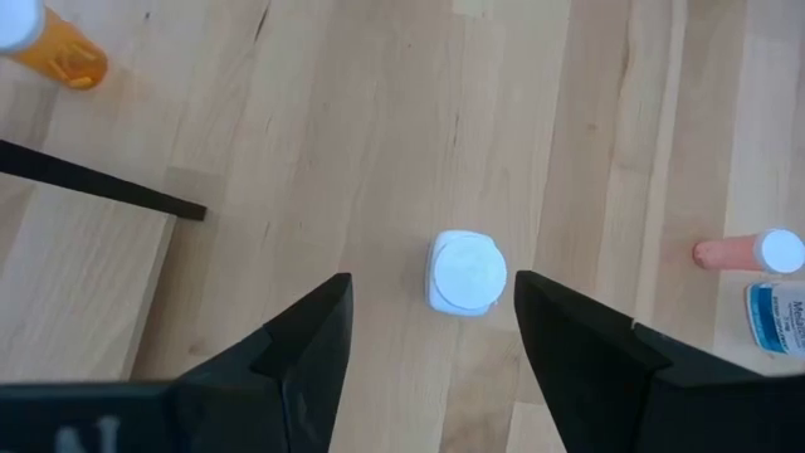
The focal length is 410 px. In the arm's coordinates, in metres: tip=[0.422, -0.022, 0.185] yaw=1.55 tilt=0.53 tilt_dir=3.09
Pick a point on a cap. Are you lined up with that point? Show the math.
Cap: pixel (777, 244)
Spot straight below the gripper: (414, 296)
Gap right in the picture ≈ 0.219 m
Gap up in the picture ≈ 0.031 m
Picture right, in the arm's axes = (cos(yaw), sin(yaw)) = (cos(1.55), sin(1.55)) = (0.021, 1.000)
Picture up, in the arm's axes = (-sin(yaw), cos(yaw)) = (-1.000, 0.021)
Move = gap right × picture right + gap up × picture up = 0.219 × (0.021, 1.000) + 0.031 × (-1.000, 0.021) = (-0.026, 0.220) m
New position = tip + move = (0.422, -0.022) + (-0.026, 0.220) = (0.396, 0.198) m
Length of the move = √((-0.026)² + 0.220²) = 0.222 m
Lined up (within 0.02 m)? 0.222 ≥ 0.02, so no
